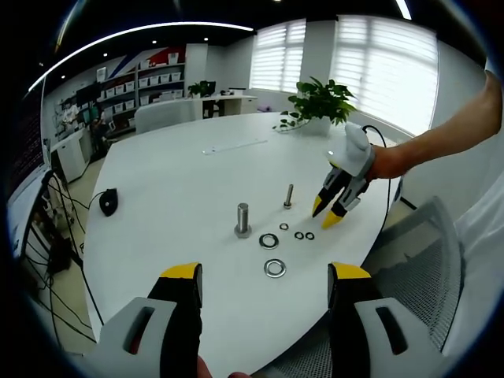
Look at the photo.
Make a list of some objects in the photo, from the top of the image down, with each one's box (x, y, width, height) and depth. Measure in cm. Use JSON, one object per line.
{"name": "green potted plant", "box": [273, 76, 83, 59], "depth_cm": 80.9}
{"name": "white office chair", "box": [135, 100, 62, 35], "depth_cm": 80.7}
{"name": "large metal bolt", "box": [234, 203, 17, 36], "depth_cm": 29.4}

